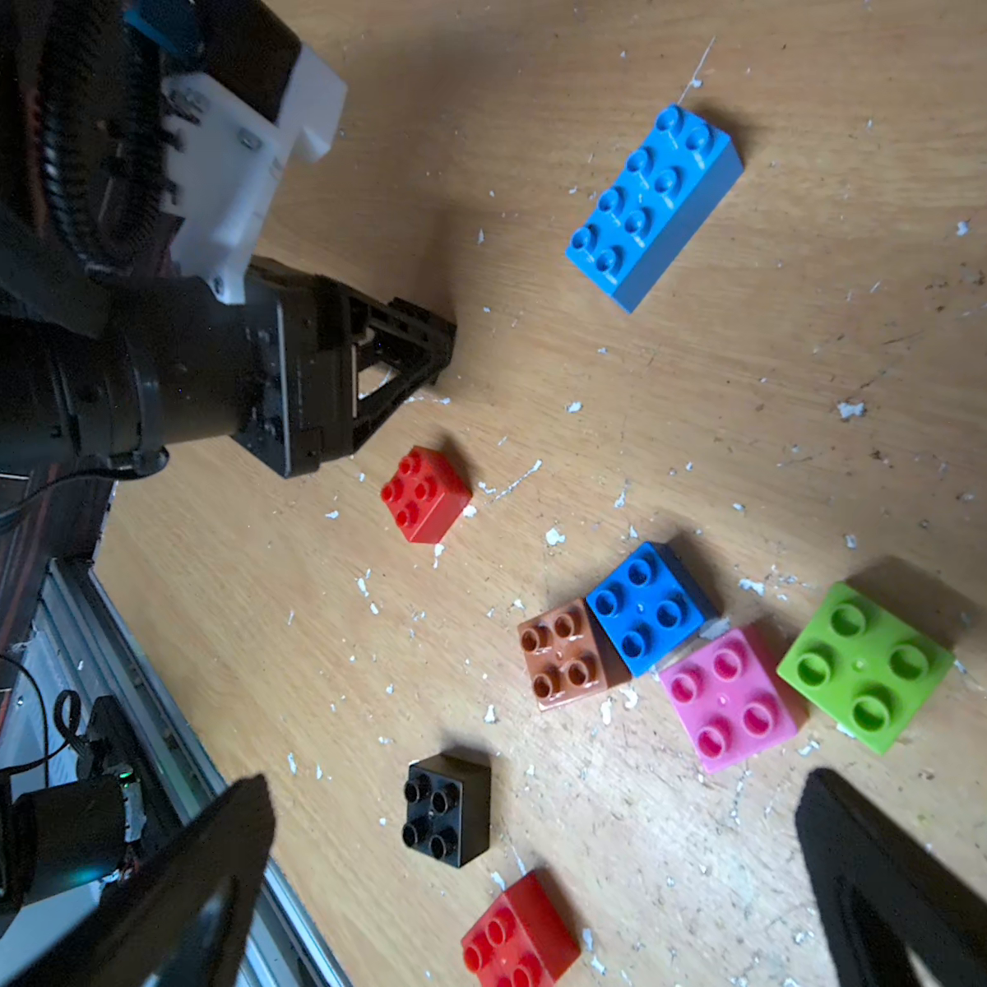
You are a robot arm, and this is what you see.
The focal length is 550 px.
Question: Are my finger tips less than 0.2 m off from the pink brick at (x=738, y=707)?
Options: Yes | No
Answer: Yes

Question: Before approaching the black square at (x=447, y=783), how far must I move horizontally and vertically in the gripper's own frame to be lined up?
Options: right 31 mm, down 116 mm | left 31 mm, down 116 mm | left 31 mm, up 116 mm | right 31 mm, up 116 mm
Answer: left 31 mm, down 116 mm

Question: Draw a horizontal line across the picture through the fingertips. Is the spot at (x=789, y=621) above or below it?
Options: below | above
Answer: above

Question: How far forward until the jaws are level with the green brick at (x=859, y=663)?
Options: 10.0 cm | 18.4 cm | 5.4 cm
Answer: 5.4 cm

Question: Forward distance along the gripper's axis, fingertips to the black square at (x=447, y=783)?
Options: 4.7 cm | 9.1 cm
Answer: 9.1 cm

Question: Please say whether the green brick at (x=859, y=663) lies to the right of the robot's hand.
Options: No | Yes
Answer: Yes

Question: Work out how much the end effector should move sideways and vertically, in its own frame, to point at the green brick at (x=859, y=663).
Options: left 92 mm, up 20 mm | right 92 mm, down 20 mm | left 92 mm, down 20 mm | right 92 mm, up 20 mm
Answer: right 92 mm, down 20 mm

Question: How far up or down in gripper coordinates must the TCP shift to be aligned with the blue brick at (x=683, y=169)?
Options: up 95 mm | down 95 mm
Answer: up 95 mm

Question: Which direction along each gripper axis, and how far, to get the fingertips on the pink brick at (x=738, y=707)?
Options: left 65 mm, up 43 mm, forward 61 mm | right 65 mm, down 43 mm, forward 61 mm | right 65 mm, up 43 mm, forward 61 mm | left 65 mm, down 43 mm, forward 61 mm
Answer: right 65 mm, down 43 mm, forward 61 mm

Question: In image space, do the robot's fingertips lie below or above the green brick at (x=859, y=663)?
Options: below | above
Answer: below

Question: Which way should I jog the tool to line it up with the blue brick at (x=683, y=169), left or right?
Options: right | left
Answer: right

